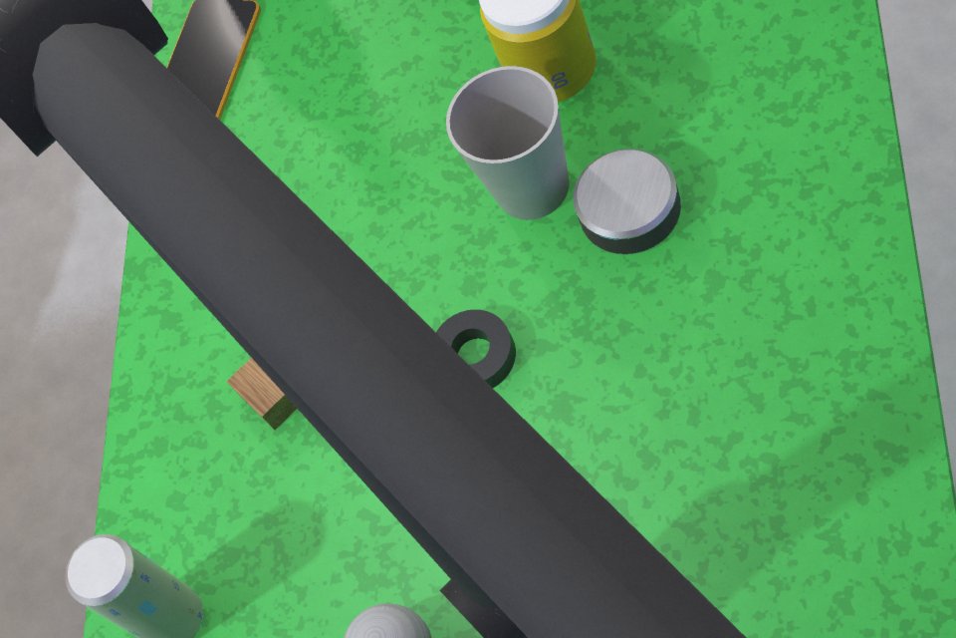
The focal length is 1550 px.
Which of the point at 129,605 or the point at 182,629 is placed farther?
the point at 182,629

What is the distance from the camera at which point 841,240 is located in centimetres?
122.7

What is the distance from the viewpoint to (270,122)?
1.424m

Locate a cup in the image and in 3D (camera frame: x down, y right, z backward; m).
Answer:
(507, 130), at (-0.158, 0.025, -1.300)

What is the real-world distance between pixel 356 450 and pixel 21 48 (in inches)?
7.69

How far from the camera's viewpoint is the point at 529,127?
129.8 cm

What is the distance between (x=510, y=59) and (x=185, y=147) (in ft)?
2.598

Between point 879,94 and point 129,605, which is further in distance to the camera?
point 879,94

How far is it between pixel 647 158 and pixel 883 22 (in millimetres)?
1080

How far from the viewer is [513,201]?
1.274 m

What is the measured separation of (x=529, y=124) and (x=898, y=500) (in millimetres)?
430

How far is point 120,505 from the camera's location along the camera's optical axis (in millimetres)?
1283

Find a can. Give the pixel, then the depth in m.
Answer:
[627,200], 1.251 m

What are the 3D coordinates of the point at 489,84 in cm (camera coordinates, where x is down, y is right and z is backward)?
(-19.0, 0.9, -125.4)

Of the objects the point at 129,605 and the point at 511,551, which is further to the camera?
the point at 129,605

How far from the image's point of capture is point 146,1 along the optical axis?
2.583 metres

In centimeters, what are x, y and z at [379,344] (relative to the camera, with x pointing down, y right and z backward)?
(0.8, -3.2, -49.8)

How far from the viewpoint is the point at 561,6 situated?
4.128 feet

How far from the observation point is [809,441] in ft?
3.807
